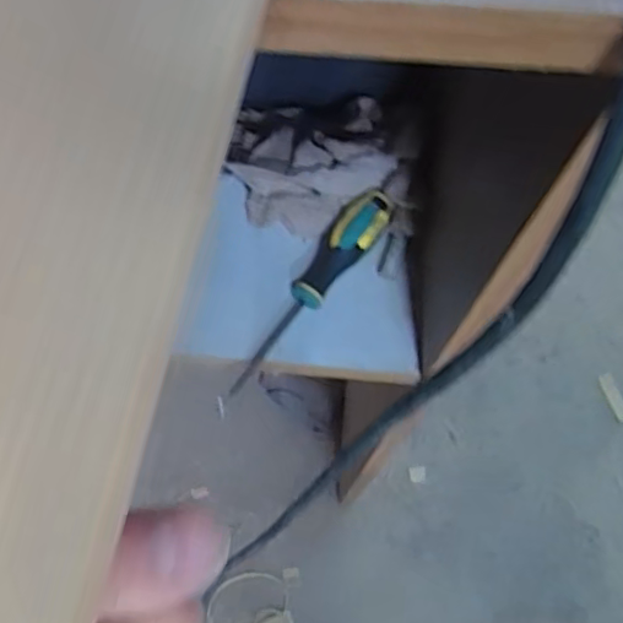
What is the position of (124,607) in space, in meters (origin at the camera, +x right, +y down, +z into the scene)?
(-0.043, 0.068, 0.158)

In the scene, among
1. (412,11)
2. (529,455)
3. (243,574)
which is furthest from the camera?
(529,455)

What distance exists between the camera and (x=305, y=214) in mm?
562

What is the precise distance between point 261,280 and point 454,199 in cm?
15.8

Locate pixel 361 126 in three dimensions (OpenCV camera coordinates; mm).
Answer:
(38, -143, 554)

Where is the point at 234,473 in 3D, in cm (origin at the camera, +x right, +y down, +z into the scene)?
(-11.5, 24.2, 104.0)

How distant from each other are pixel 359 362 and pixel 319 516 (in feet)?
1.70

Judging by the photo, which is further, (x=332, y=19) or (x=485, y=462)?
(x=485, y=462)

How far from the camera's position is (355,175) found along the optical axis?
556 mm

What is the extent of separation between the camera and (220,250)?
569 millimetres

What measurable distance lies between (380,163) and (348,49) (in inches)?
14.93

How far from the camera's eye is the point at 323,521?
38.97 inches

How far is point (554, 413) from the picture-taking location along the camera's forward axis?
108.1 cm

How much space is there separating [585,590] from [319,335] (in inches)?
26.30

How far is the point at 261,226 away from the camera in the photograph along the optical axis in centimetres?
56.6

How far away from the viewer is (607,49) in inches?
7.04

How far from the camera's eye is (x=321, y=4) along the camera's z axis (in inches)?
6.69

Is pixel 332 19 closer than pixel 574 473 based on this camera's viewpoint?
Yes

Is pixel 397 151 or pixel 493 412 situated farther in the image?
pixel 493 412

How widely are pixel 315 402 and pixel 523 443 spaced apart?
309mm

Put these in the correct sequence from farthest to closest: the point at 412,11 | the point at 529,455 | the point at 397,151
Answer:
the point at 529,455 → the point at 397,151 → the point at 412,11

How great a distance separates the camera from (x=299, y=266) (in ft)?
1.85

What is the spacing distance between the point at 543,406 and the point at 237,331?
69.0cm
